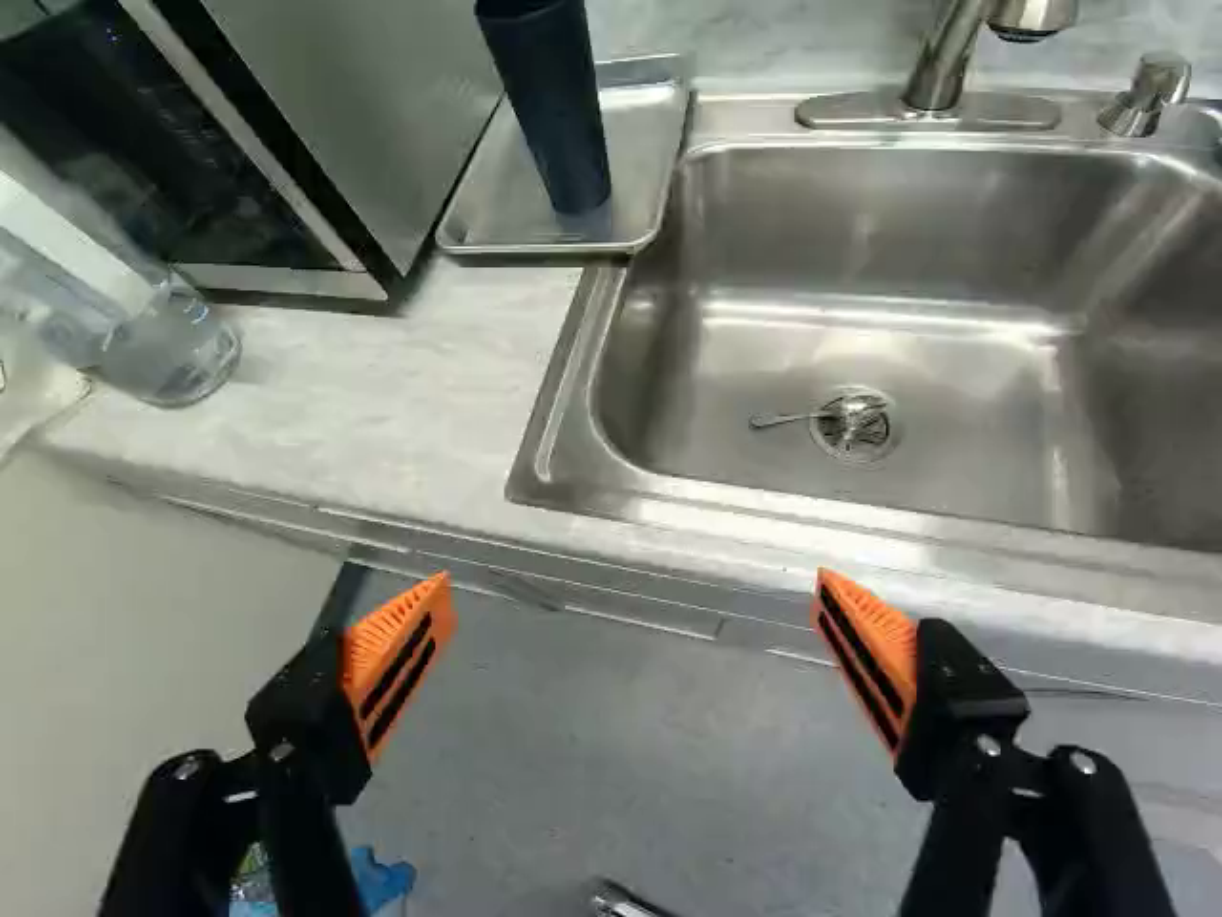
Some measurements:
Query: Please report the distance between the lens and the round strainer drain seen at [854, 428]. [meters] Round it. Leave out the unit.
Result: 0.58
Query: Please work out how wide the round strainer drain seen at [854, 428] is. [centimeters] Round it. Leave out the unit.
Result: 10
